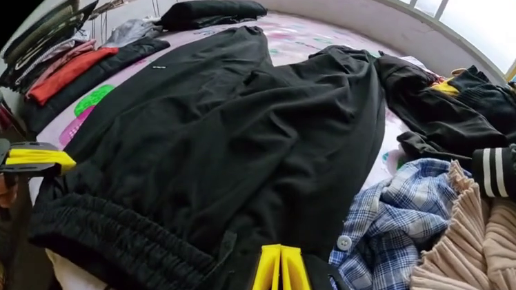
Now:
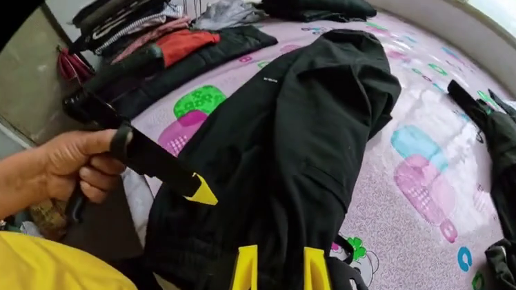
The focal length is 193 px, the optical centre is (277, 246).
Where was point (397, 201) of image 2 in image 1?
hidden
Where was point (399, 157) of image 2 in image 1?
hidden
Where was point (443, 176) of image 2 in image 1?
hidden
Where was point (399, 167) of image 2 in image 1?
hidden
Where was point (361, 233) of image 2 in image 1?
hidden
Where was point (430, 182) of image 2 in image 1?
hidden
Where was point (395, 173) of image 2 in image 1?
hidden
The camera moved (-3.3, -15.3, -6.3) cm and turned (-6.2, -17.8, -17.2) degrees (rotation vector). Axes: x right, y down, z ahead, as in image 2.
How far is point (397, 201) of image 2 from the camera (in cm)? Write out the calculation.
Same point in image 1: hidden, so can't triangulate
Depth by eye ≈ 30.6 cm
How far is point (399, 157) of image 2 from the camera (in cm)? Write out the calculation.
Same point in image 1: hidden, so can't triangulate
Depth by eye ≈ 32.5 cm
